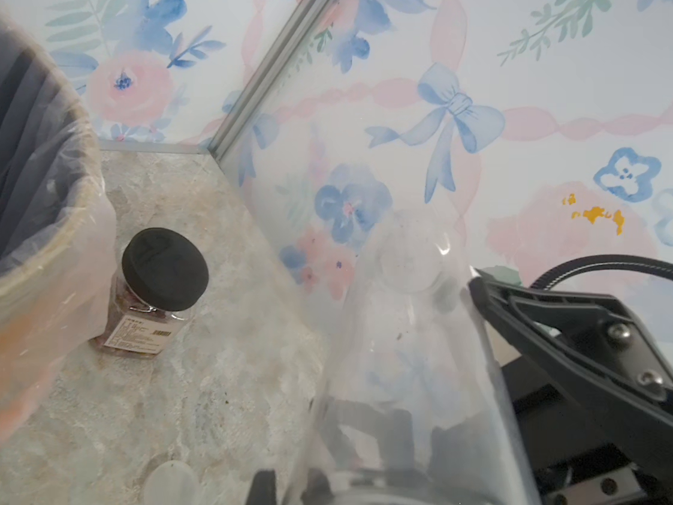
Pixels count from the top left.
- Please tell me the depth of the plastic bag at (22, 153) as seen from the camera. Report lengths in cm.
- Approximately 20.5 cm.
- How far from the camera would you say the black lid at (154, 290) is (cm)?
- Approximately 35.1 cm.
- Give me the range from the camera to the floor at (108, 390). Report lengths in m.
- Approximately 0.380 m.
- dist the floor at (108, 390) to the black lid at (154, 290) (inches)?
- Approximately 4.7 in.
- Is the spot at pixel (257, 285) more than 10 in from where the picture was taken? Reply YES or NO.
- YES.
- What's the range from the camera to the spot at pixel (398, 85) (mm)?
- Approximately 658 mm.
